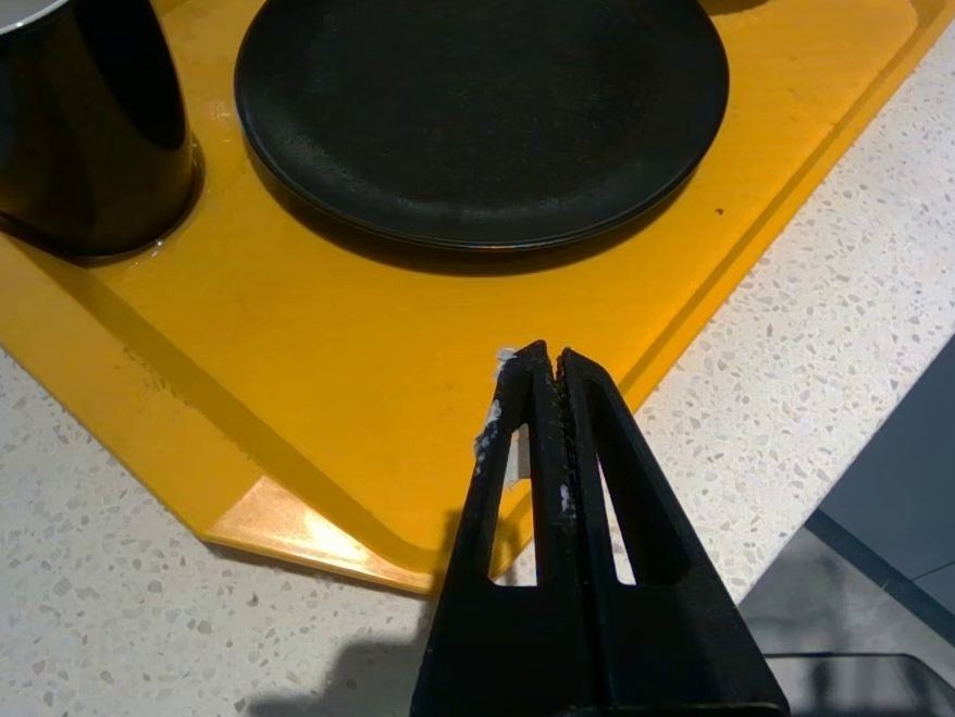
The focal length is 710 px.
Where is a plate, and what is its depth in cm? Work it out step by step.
Pixel: (481, 108)
Edge pixels: (243, 126), (719, 126)
Size in pixels = 719 − 243 = 476 px
Physical size ≈ 19.0 cm
Distance = focal length × physical size ÷ size in pixels = 710 × 19.0 ÷ 476 = 28.3 cm
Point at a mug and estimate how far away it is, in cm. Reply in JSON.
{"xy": [30, 120], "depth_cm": 20.7}
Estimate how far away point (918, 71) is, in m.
0.33
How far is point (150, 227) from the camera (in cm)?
26.8
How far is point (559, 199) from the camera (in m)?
0.27
